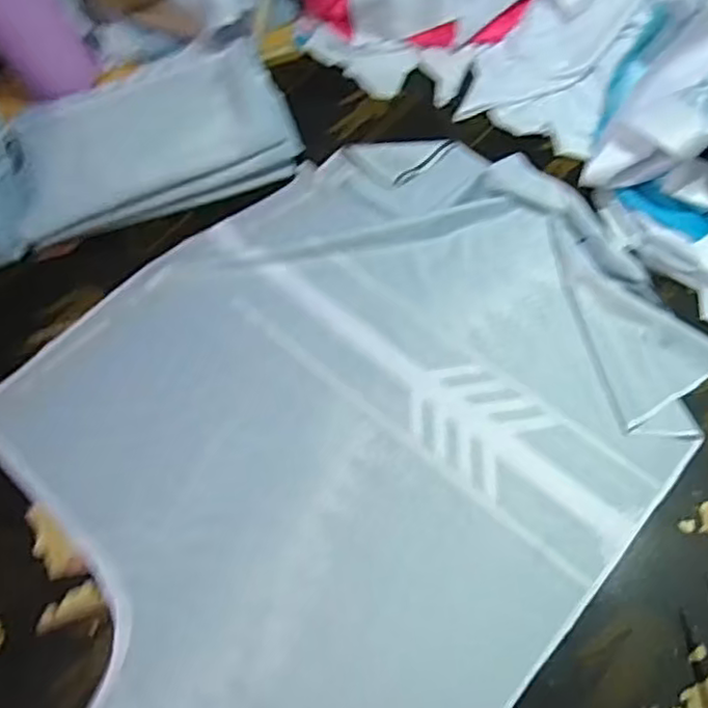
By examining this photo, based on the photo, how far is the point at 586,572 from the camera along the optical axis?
0.543 meters

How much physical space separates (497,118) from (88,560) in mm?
637

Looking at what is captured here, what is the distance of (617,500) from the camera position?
0.564 meters

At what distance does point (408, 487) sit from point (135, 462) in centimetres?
25.2

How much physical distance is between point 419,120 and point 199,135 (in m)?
0.259

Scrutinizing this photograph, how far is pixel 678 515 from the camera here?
0.548 m

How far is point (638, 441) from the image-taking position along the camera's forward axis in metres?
0.585

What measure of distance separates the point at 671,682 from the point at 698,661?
2.8 cm

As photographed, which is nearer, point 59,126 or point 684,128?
point 684,128

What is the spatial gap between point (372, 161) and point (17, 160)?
42.0 cm

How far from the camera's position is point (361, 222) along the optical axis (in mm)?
741

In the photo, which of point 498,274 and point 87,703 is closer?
point 87,703

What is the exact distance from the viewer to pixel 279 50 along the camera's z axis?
865 mm

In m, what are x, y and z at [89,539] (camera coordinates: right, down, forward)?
(-0.228, 0.165, 0.616)

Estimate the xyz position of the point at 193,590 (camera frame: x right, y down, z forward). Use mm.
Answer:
(-133, 203, 584)

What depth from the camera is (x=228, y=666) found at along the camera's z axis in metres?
0.554

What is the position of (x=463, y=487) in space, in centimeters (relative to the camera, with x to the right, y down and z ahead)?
(10.4, 12.3, 59.7)

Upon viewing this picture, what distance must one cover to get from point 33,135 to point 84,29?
0.146 m

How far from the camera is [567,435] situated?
0.601 m

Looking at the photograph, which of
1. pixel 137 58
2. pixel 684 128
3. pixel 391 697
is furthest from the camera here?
pixel 137 58

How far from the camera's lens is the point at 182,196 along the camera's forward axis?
0.759 meters

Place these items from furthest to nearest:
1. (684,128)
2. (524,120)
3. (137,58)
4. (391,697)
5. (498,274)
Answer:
(137,58) → (524,120) → (498,274) → (684,128) → (391,697)

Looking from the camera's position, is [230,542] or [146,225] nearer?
[230,542]
